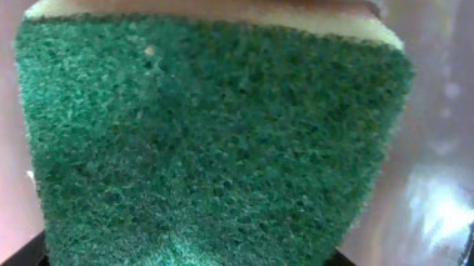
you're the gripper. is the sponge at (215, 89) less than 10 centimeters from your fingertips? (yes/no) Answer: yes
